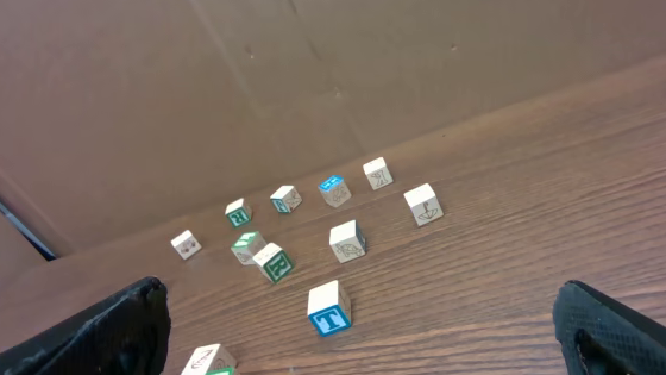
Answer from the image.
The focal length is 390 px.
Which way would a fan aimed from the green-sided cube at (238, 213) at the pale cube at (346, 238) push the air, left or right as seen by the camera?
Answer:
Right.
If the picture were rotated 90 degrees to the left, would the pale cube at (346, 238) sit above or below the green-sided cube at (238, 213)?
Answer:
Above.
